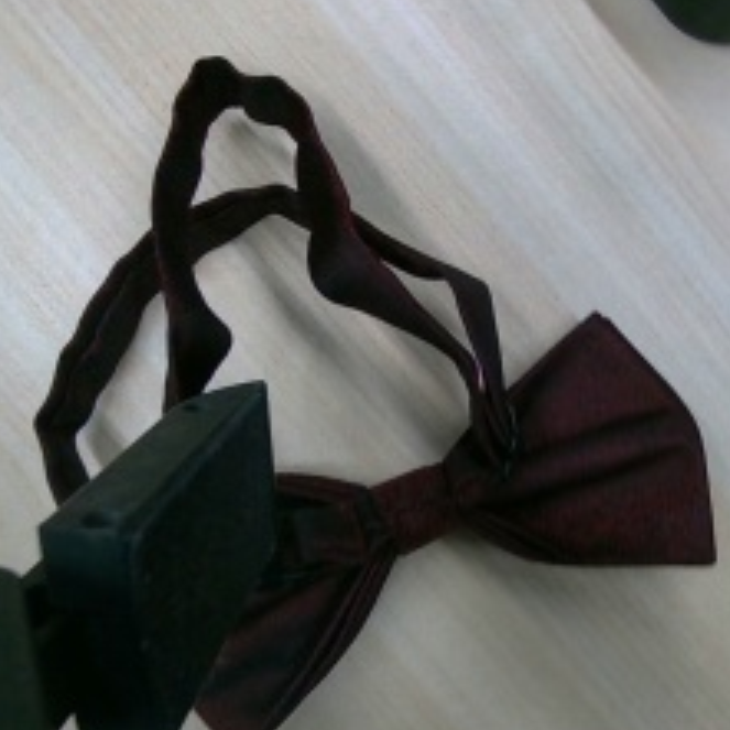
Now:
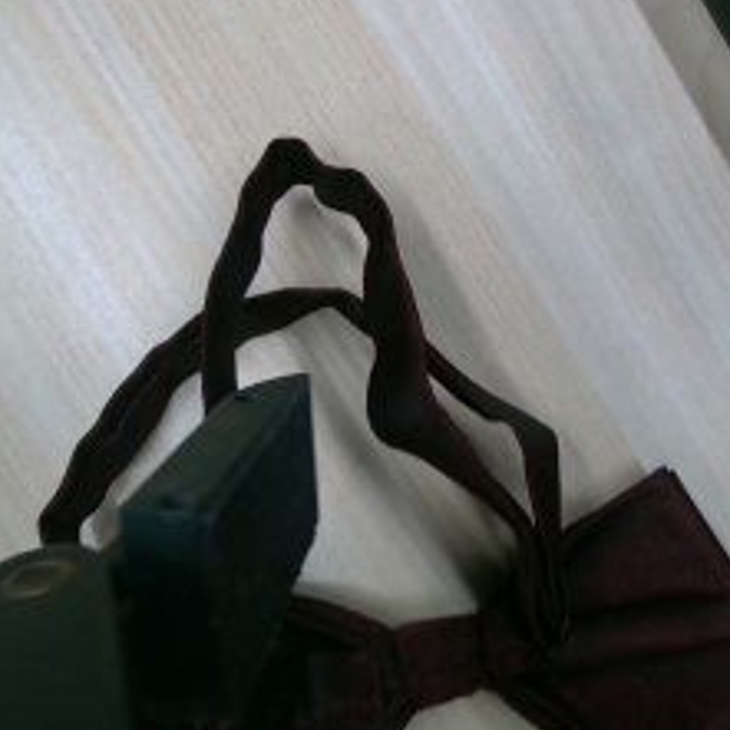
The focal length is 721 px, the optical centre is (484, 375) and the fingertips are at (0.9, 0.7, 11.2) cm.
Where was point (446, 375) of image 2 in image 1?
[377, 241]
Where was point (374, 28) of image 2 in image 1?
out of view
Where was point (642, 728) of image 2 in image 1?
[605, 537]
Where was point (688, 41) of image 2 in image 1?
out of view
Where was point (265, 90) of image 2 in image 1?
[189, 31]
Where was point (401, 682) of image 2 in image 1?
[379, 523]
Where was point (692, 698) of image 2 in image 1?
[646, 504]
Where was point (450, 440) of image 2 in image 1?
[391, 294]
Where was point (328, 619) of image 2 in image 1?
[309, 486]
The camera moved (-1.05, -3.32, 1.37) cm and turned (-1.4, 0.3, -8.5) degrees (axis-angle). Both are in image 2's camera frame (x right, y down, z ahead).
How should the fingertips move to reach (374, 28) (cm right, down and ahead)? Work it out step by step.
Same point in image 1: out of view, so can't triangulate
Depth ~ 14.9 cm
Right of the camera = (x - centre x) * depth / focal length = (374 - 484) * 14.9 / 721 = -2.3 cm
Down from the camera = (y - centre y) * depth / focal length = (28 - 375) * 14.9 / 721 = -7.2 cm
Offset = (right, down, depth) - fingertips = (-2.3, -7.2, 14.9) - (0.9, 0.7, 11.2) = (-3.2, -7.9, 3.7) cm
Would closing now pinch that exact spot? no
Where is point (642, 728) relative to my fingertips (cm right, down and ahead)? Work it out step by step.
Same point in image 1: (605, 537)
Lens distortion: small
With the camera's turn undone = (605, 537) rotated by (1.4, -0.3, 8.5) degrees = (577, 534)
Parallax in y = 534 - 728 = -194 px
Pixels from centre = 534 - 375 = 159 px
Depth = (focal length * move down - pixels from centre * move ahead) / parallax = (721 * (-3.32) - 159 * 1.37) / (-194) = (-2393.72 - 217.83) / (-194) = -2611.55 / (-194) = 13.5 cm
Right of the camera = (x - centre x) * depth / focal length = (642 - 484) * 13.5 / 721 = 3.0 cm
Down from the camera = (y - centre y) * depth / focal length = (728 - 375) * 13.5 / 721 = 6.6 cm
Offset = (right, down, depth) - fingertips = (3.0, 6.6, 13.5) - (0.9, 0.7, 11.2) = (2.1, 5.9, 2.3) cm
Would closing now pinch that exact spot? no
